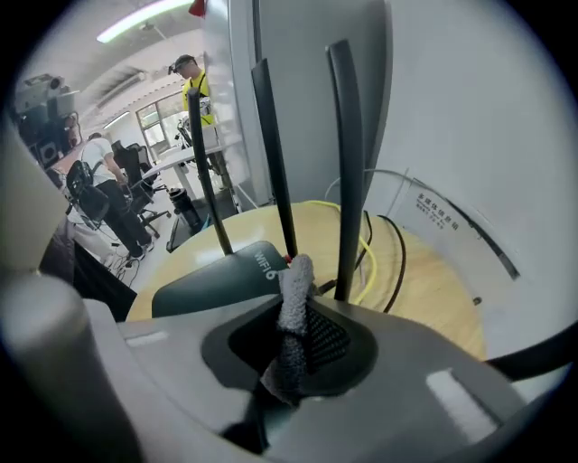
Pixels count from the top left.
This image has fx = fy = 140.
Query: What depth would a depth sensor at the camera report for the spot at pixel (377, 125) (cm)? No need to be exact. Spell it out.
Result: Forty centimetres.
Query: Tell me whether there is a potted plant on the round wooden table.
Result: No, there isn't one.
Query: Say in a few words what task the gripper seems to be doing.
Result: Possibly handling a grey, fuzzy item near a table
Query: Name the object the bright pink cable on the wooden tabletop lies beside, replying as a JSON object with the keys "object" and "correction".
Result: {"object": "a black device with upright antennas", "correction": "The bright cable is yellow, not pink."}
